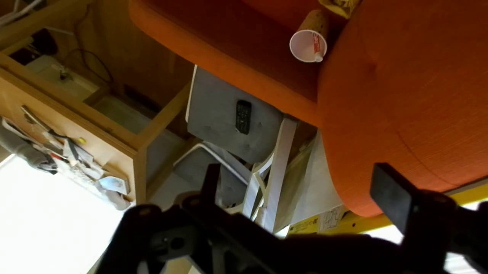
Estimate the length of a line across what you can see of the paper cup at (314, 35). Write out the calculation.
Real size ≈ 7.4 cm
Edges: (293, 34), (326, 36)
Size in pixels = √((326 − 293)² + (36 − 34)²) = 33 px
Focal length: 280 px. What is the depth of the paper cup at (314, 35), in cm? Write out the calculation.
Depth = focal length × real size ÷ size in pixels = 280 × 7.4 ÷ 33 = 62.8 cm
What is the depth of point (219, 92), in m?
1.064
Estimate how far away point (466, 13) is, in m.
0.338
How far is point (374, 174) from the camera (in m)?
0.158
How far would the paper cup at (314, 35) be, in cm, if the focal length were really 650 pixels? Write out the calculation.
Depth = focal length × real size ÷ size in pixels = 650 × 7.4 ÷ 33 = 145.8 cm
